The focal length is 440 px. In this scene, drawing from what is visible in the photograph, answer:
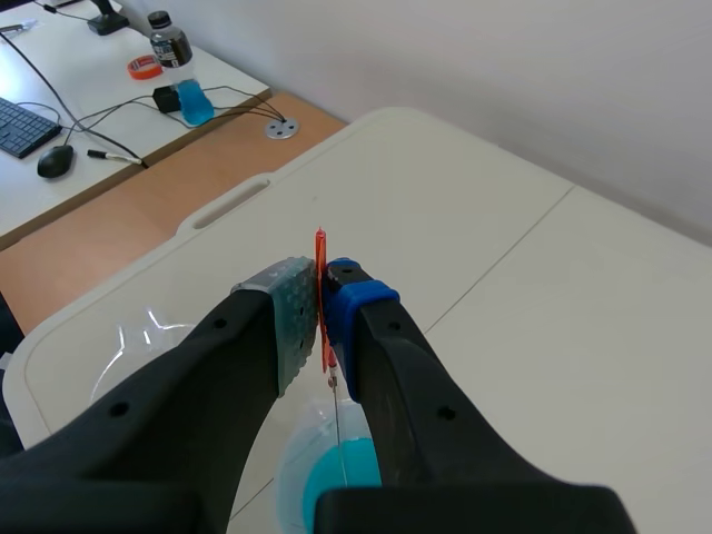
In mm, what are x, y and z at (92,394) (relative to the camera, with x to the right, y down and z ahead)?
(-231, 111, 369)

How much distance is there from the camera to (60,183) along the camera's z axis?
879 mm

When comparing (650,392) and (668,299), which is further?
(668,299)

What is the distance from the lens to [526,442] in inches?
12.54

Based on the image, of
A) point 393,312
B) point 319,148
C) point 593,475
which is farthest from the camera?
point 319,148

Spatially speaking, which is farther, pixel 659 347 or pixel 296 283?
pixel 659 347

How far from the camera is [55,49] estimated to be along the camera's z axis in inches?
49.45

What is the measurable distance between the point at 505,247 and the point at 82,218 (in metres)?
0.789

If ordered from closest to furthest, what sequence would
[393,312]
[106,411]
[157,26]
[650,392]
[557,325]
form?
[106,411], [393,312], [650,392], [557,325], [157,26]

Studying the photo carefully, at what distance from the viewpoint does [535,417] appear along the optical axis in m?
0.329

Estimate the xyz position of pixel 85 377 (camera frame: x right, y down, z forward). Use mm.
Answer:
(-244, 99, 378)

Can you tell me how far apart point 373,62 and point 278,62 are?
1.048 ft

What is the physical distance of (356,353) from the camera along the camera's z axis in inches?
4.10

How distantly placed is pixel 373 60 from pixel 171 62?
1.354ft

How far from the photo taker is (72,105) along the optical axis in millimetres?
1058

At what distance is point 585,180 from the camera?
24.02 inches

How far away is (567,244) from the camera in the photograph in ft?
1.389

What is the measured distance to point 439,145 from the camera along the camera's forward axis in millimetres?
529

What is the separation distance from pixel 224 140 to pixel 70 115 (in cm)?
42.0

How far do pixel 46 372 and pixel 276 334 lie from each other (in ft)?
1.287

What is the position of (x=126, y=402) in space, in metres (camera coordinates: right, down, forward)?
(-0.036, 0.021, 0.065)

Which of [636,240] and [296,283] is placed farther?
[636,240]

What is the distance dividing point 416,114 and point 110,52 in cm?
109.3
